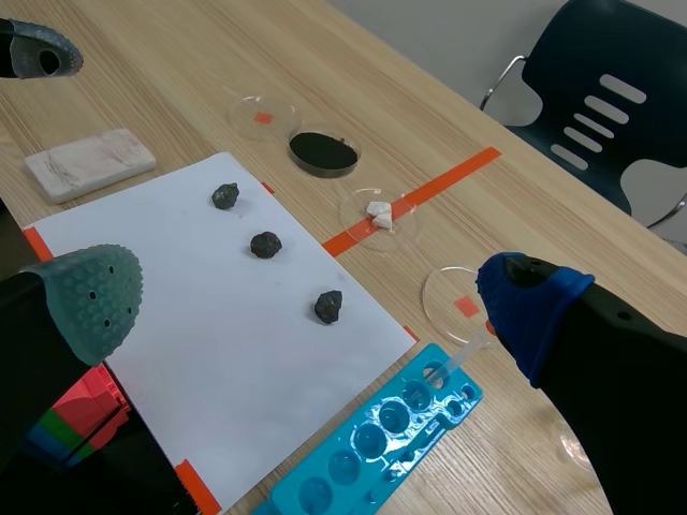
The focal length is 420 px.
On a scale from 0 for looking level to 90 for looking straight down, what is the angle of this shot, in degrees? 52°
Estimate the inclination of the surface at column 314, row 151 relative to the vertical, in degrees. 86°
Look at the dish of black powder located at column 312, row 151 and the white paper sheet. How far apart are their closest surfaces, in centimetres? 5.5 cm
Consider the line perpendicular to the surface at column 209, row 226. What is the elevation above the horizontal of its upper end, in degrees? 89°
